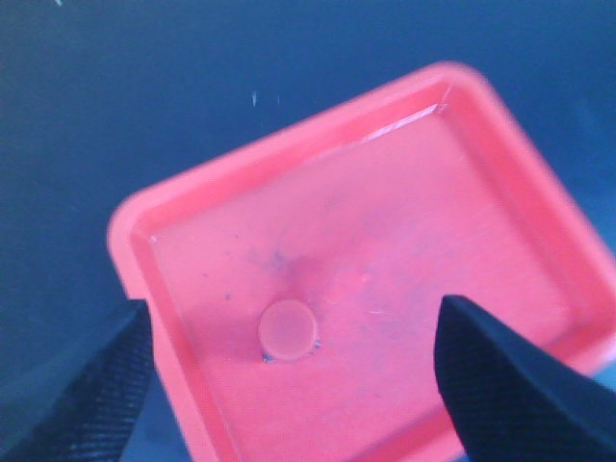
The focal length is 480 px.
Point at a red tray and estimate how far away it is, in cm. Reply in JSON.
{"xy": [407, 196], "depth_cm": 41.4}
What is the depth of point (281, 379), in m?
0.358
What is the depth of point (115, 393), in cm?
8.8
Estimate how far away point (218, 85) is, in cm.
45.1
